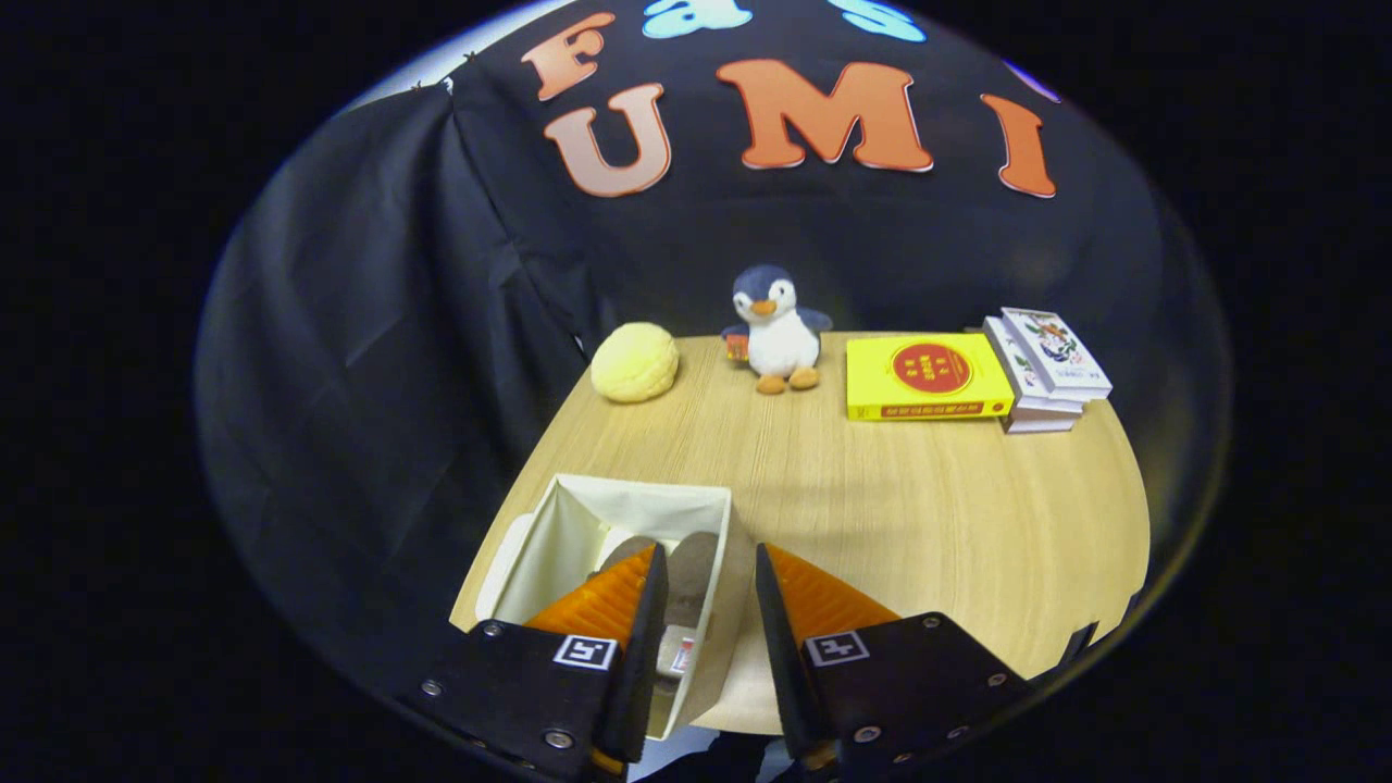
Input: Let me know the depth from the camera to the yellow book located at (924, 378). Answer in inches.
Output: 18.5 in
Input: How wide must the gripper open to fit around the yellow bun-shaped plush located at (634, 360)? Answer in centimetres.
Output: 16.7 cm
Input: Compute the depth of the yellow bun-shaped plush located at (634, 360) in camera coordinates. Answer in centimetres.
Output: 59.0 cm
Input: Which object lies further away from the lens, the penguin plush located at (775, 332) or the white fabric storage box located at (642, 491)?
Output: the penguin plush
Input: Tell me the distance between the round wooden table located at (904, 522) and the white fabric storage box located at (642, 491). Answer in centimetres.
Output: 31.6 cm
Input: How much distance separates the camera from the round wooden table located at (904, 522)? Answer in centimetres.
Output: 37.1 cm
